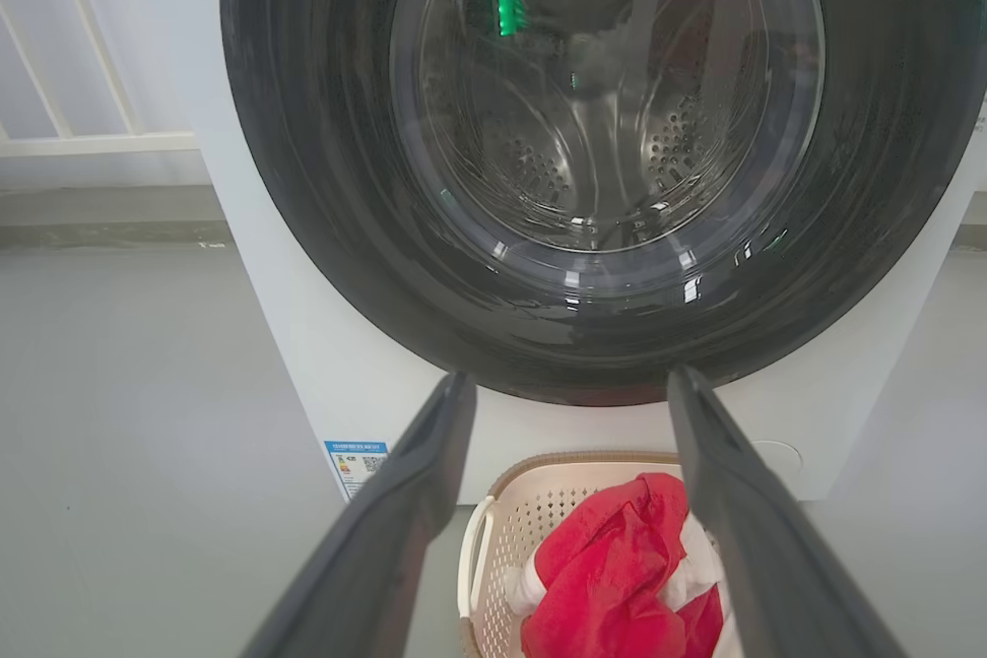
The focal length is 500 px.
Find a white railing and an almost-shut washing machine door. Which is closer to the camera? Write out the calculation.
White railing: pixel (56, 144), depth ~ 119.7 cm
Almost-shut washing machine door: pixel (327, 204), depth ~ 36.1 cm
Comparison: 36.1 < 119.7
Closer to the camera: almost-shut washing machine door
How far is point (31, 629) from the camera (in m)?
0.500
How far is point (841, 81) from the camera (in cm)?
31.0
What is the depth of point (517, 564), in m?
0.483
